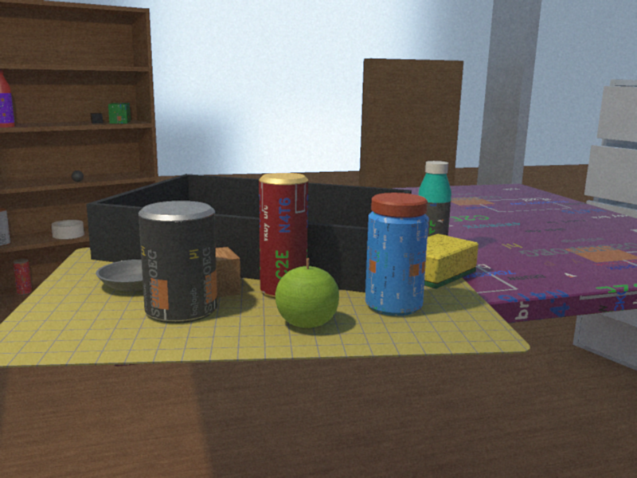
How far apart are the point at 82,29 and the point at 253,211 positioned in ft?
5.740

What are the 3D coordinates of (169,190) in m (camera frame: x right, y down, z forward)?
(-0.234, -0.077, 0.952)

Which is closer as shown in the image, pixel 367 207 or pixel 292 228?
pixel 292 228

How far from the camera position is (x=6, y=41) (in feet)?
7.221

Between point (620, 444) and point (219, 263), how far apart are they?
127.6 cm

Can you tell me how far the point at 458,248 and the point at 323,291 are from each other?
0.241m

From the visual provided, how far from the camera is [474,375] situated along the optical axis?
1809 millimetres

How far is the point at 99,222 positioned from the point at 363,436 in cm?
96.5

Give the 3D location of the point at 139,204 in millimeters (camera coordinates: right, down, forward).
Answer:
(-259, -50, 875)

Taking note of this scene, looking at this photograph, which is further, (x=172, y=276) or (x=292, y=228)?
(x=292, y=228)

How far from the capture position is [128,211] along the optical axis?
758 mm

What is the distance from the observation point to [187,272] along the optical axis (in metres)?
0.584

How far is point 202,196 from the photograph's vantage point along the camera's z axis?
100.6cm

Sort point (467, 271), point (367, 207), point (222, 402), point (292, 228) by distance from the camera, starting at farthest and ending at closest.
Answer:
point (222, 402) > point (367, 207) > point (467, 271) > point (292, 228)

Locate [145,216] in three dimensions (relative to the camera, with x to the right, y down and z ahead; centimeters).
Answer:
(-16.6, -2.2, 57.7)

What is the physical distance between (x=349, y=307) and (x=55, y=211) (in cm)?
209.9

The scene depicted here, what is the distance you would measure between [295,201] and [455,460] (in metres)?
1.011

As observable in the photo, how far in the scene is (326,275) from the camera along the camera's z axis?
0.585 meters

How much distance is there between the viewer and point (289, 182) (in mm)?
633

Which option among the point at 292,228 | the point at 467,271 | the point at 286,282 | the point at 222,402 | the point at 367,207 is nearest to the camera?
the point at 286,282

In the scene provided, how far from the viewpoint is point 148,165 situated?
249.3 cm

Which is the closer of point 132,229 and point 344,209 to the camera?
point 132,229

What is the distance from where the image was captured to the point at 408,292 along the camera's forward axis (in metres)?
0.617
